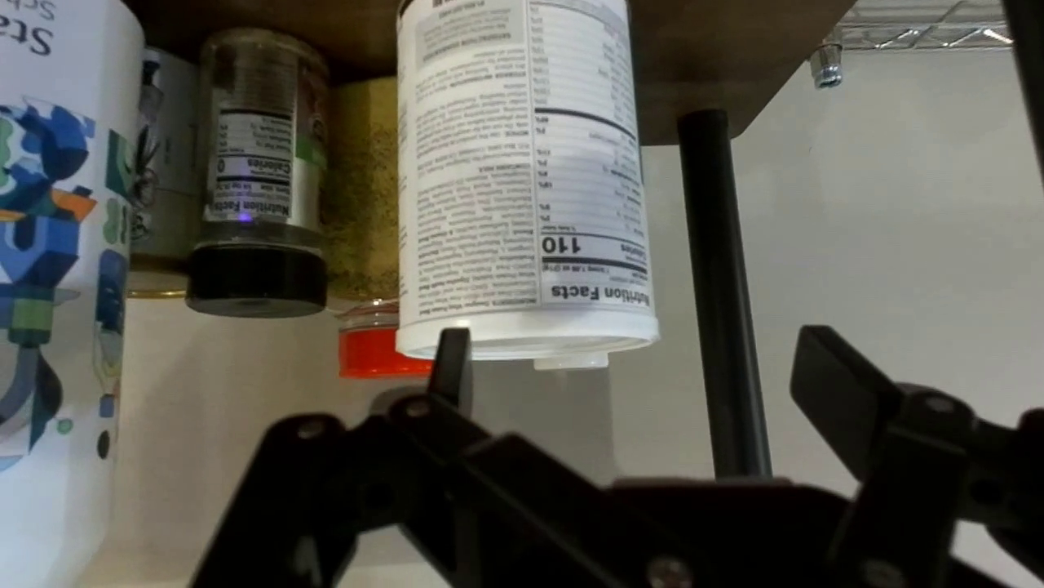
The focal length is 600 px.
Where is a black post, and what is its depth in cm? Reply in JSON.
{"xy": [722, 287], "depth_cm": 33.5}
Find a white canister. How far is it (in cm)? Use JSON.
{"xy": [522, 172], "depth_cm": 20.4}
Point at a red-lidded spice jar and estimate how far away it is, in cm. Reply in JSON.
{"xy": [359, 183], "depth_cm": 28.7}
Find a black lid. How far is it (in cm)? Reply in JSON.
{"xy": [257, 281], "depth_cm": 24.2}
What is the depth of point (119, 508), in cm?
44.8
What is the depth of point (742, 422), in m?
0.316
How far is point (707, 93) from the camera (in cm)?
34.0
